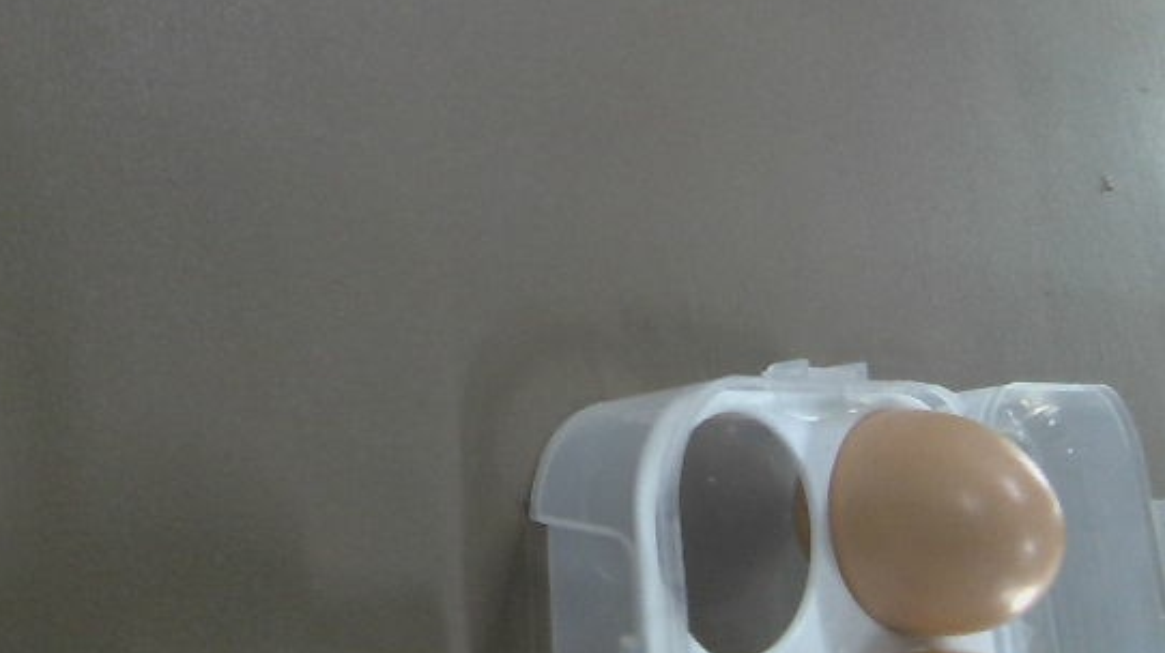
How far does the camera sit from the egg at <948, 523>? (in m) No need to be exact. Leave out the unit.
0.18
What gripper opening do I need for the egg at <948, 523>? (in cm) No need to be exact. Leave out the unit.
4
